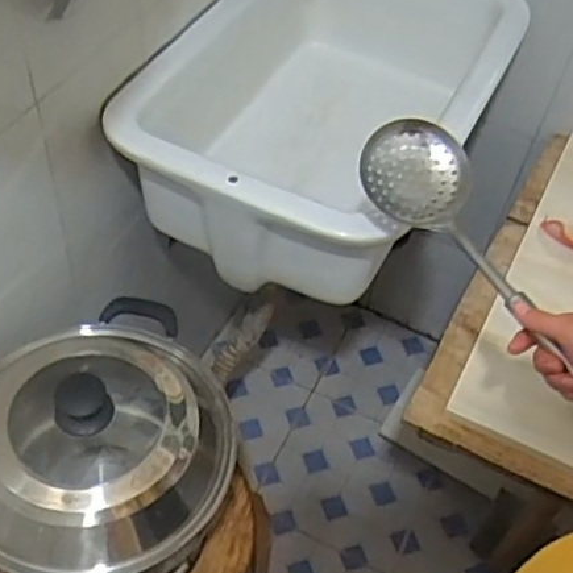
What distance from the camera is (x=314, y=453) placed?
1448mm

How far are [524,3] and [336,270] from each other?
21.52 inches

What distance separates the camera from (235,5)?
106.7cm

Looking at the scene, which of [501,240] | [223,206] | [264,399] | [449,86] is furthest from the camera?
[264,399]

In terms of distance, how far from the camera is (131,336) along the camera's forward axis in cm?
85.1

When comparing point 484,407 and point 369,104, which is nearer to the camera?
point 484,407

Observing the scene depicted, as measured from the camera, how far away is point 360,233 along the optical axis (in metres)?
0.794

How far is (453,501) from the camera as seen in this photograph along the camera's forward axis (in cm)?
140.3

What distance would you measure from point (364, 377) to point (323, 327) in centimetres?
14.0

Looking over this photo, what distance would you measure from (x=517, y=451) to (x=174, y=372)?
0.392 m

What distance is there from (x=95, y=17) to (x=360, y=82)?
501mm

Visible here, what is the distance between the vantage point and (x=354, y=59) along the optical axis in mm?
1185

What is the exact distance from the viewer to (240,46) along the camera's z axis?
1067mm

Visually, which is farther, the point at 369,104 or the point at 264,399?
the point at 264,399

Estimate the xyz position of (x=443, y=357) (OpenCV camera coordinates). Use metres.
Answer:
(0.190, 0.088, 0.927)

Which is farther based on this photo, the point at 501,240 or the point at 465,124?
the point at 465,124

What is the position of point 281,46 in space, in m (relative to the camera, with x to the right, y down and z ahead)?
(-0.009, -0.349, 1.121)

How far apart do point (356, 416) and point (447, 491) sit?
224mm

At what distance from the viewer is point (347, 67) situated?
118.3cm

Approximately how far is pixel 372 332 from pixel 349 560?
492 mm

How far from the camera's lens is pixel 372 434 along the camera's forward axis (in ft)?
4.837

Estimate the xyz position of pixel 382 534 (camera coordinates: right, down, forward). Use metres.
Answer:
(0.176, 0.457, 1.381)

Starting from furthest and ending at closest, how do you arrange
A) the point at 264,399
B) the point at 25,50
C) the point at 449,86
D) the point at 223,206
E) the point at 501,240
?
the point at 264,399 > the point at 449,86 > the point at 501,240 > the point at 223,206 > the point at 25,50
